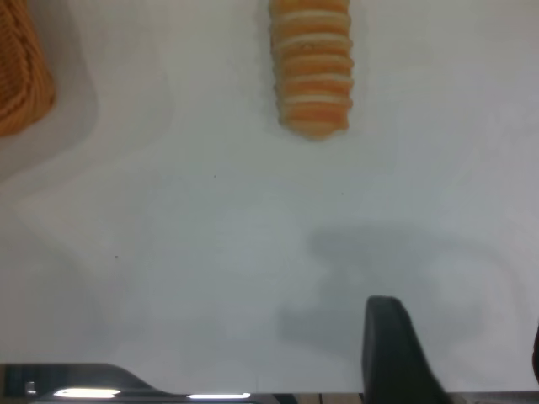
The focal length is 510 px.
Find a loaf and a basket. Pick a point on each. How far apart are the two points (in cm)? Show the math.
Loaf: at (311, 68), depth ≈ 39.5 cm
Basket: at (21, 76), depth ≈ 40.6 cm
Gap in the image plane ≈ 22.7 cm
Depth gap = 40.6 - 39.5 = 1.1 cm
Straight-line distance = √(gap in the image plane² + depth gap²) = √(22.7² + 1.1²) = 22.7 cm
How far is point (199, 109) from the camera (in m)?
0.433
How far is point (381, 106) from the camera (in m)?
0.431
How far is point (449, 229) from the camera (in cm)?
42.2
